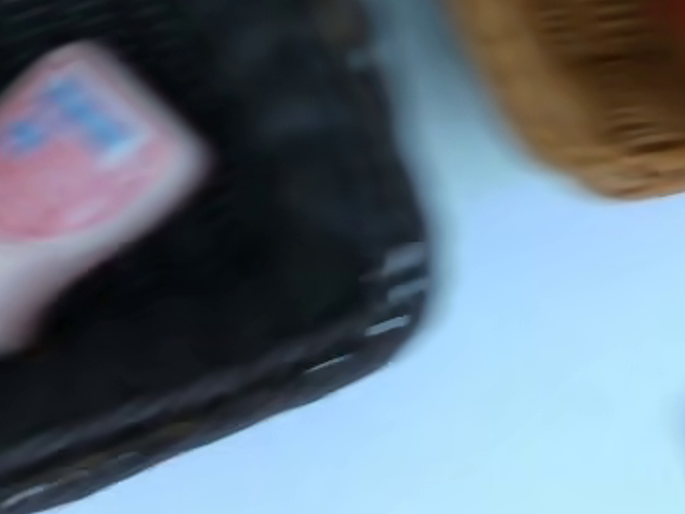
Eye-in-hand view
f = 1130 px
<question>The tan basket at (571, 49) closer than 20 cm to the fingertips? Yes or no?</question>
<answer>No.</answer>
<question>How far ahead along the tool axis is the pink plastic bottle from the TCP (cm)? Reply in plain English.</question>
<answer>Still 15.8 cm.</answer>
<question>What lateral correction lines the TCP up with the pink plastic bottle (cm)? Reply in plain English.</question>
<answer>6.2 cm to the left or so.</answer>
